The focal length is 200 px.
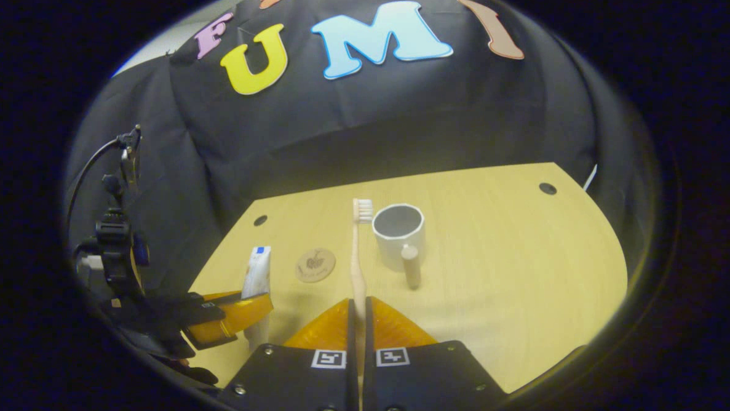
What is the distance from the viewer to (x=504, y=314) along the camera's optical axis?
7.70 inches

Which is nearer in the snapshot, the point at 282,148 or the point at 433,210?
the point at 433,210

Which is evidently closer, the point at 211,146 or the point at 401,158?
the point at 401,158

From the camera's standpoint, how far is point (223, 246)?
0.524 metres

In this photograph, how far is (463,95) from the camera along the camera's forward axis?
39.6 cm

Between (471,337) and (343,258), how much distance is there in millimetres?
293

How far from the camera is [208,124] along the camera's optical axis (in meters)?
0.579

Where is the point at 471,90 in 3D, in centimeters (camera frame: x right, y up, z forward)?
(28.3, 34.4, 38.0)

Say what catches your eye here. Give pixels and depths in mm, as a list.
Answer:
- coaster [315,266]: 380 mm
- toothbrush [359,285]: 149 mm

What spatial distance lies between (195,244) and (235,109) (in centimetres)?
69.7

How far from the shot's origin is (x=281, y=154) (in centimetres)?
60.9

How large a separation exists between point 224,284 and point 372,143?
59.8 centimetres

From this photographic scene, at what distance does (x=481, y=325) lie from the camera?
19.7cm

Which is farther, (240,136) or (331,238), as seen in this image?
(240,136)

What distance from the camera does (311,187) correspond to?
674mm

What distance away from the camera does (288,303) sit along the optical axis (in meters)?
0.313

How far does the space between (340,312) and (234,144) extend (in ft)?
2.599

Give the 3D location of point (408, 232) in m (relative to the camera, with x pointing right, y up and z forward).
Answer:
(0.080, -0.055, 0.352)
